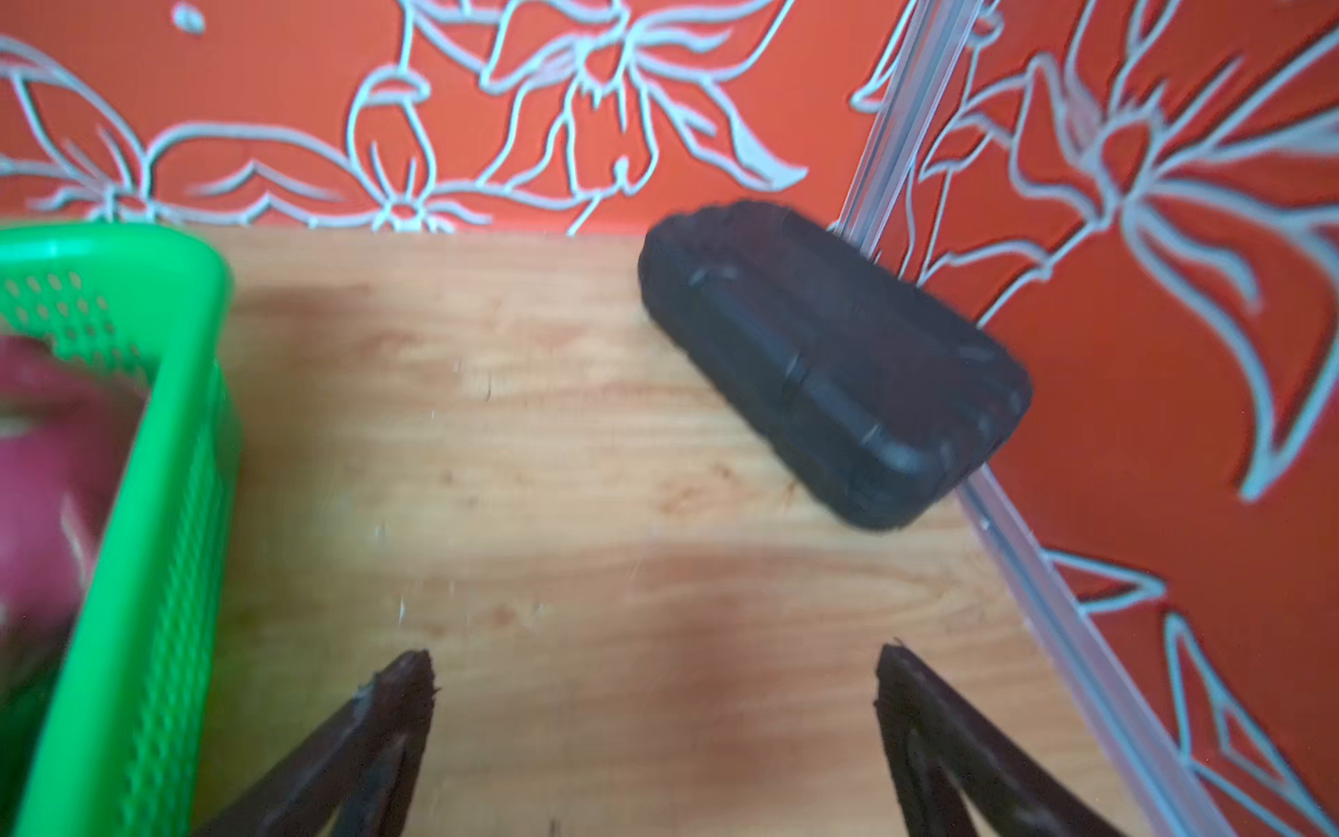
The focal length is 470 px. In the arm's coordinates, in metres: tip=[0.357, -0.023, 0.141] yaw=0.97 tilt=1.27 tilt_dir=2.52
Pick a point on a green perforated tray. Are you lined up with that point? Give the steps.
Green perforated tray: at (123, 291)
Spot straight below the gripper: (635, 796)
Gap right in the picture ≈ -0.267 m
Gap up in the picture ≈ 0.171 m
Picture right, in the arm's axes = (cos(yaw), sin(yaw)) = (cos(0.97), sin(0.97)) = (0.565, 0.825)
Picture up, in the arm's axes = (-sin(yaw), cos(yaw)) = (-0.825, 0.565)
Move = gap right × picture right + gap up × picture up = -0.267 × (0.565, 0.825) + 0.171 × (-0.825, 0.565) = (-0.292, -0.124) m
Goal = tip + move = (0.357, -0.023) + (-0.292, -0.124) = (0.065, -0.147) m
Length of the move = √((-0.292)² + (-0.124)²) = 0.317 m
Lined up (within 0.02 m)? 0.317 ≥ 0.02, so no
